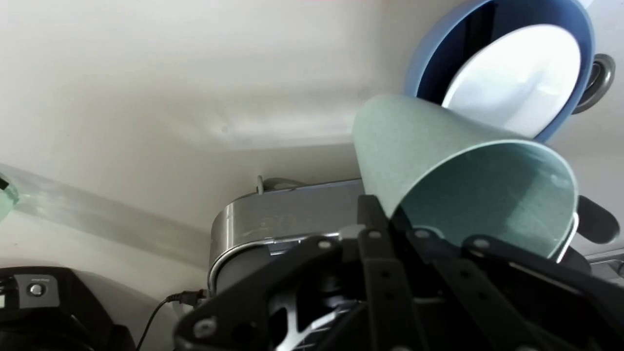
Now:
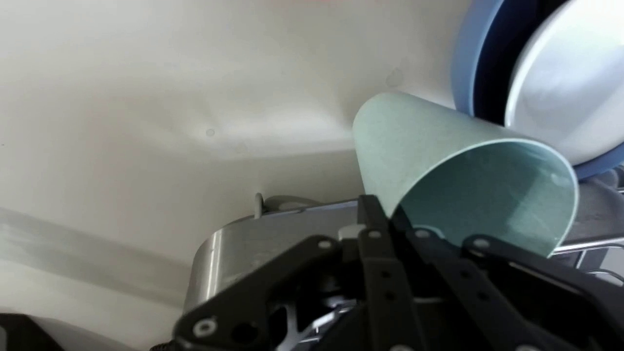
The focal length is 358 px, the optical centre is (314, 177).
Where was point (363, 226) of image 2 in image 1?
on the gripper
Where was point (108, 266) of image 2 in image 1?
[138, 230]
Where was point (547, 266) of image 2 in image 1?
on the gripper
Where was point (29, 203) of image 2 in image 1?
[80, 179]
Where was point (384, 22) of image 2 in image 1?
[358, 52]
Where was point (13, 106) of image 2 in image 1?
[77, 106]
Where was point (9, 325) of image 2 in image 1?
[58, 277]
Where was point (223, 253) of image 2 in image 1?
[237, 219]
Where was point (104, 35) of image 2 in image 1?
[150, 57]
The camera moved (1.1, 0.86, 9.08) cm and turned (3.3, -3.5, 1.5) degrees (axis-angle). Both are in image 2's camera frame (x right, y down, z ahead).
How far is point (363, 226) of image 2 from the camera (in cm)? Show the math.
In image 1: it moves with the camera, so can't triangulate
Depth by eye ≈ 14.5 cm
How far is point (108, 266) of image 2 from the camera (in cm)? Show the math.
In image 1: (138, 230)
Lens distortion: small
With the camera's turn undone = (138, 230) rotated by (-3.3, 3.5, -1.5) degrees = (164, 254)
Shift in x = 164 - 108 = 56 px
Pixels from centre = 164 - 314 = -150 px
Depth = (focal length × move right - pixels from centre × move ahead) / shift = (358 × 1.1 - (-150) × 9.08) / 56 = (393.8 - (-1362)) / 56 = 1755.8 / 56 = 31.4 cm
